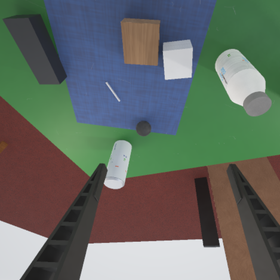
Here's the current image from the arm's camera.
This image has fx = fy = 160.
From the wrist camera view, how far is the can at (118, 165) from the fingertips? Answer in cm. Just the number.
29.8

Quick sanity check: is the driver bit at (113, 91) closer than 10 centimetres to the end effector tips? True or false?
False.

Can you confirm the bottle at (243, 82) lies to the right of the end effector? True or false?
True.

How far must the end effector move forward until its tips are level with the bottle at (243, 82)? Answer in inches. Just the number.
5.5

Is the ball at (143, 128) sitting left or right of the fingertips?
left

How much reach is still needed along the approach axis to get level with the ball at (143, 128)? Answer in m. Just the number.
0.220

